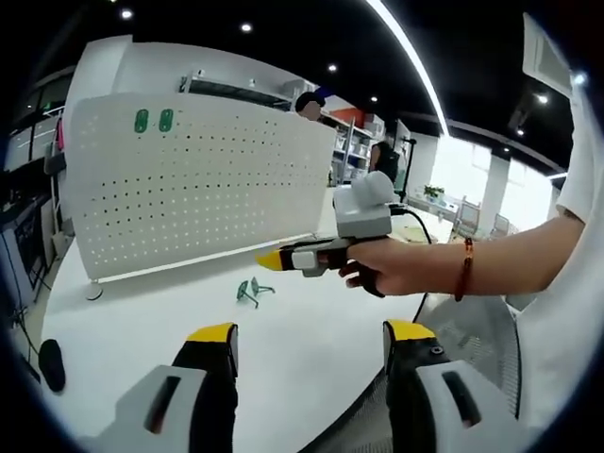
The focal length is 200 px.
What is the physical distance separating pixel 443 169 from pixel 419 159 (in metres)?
0.754

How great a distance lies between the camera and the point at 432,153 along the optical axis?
4.483 meters

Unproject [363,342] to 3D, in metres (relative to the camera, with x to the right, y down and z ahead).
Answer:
(0.096, 0.187, 0.290)

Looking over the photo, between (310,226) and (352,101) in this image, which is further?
(352,101)

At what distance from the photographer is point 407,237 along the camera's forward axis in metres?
0.844

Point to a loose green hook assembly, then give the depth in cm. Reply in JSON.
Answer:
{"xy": [255, 291], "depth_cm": 36.5}

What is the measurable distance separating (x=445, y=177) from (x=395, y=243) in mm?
5778

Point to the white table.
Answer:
[142, 330]

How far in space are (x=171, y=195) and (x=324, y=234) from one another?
20.74 inches

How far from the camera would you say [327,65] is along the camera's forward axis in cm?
275.3

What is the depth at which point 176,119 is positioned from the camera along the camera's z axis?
272 millimetres

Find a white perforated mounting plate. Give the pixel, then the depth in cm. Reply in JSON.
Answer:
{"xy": [198, 189], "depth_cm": 36.8}

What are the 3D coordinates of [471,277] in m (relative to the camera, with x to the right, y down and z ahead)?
(0.166, 0.047, 0.147)

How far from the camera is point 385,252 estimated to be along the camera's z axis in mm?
203

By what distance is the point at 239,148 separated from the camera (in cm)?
39.8

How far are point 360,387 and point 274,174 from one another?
488 mm

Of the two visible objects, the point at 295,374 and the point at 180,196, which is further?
the point at 180,196

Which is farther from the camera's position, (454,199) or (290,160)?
(454,199)

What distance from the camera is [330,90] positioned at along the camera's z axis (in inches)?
137.95

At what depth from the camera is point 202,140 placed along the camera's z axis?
0.331 m
